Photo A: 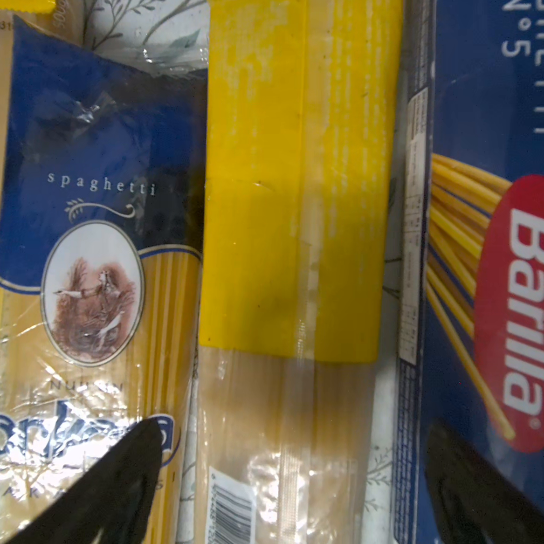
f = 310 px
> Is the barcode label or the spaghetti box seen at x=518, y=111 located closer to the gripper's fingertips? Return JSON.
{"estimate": "barcode label"}
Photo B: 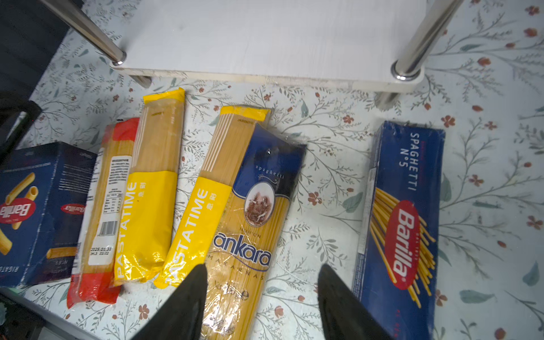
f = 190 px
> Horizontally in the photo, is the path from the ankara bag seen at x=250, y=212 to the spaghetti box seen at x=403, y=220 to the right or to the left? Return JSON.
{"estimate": "right"}
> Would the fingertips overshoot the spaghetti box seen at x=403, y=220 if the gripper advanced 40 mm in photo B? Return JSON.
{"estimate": false}
